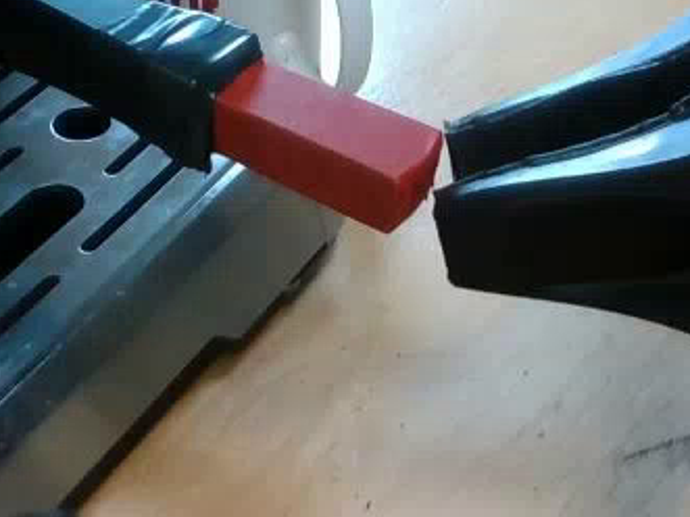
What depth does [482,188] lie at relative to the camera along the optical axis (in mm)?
252

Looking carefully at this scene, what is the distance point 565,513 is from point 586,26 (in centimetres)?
27.9

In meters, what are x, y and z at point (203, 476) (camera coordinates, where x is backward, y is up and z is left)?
(-0.385, -0.067, 0.043)

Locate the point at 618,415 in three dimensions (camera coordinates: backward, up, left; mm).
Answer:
(-407, -51, -89)

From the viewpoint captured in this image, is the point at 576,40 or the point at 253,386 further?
the point at 576,40

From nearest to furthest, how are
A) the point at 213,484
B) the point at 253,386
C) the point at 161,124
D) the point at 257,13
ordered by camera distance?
1. the point at 161,124
2. the point at 213,484
3. the point at 253,386
4. the point at 257,13

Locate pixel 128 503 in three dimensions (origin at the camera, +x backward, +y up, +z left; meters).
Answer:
(-0.377, -0.073, 0.065)

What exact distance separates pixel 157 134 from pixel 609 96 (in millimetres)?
98

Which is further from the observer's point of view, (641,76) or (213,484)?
(213,484)

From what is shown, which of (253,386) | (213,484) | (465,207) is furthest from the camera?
(253,386)

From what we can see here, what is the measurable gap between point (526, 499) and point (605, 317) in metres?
0.087

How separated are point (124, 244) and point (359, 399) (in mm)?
92

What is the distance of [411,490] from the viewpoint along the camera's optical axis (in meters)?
0.382

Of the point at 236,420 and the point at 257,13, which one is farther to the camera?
the point at 257,13

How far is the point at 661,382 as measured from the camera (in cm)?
41.7

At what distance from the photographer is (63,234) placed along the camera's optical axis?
14.97 inches

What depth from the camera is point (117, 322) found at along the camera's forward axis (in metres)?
0.360

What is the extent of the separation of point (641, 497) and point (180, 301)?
15.2 centimetres

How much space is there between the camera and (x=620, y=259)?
0.244 meters

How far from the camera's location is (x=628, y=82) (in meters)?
0.267

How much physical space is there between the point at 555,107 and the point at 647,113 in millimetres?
20

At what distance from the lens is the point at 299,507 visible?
1.236 feet

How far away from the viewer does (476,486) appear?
384 millimetres
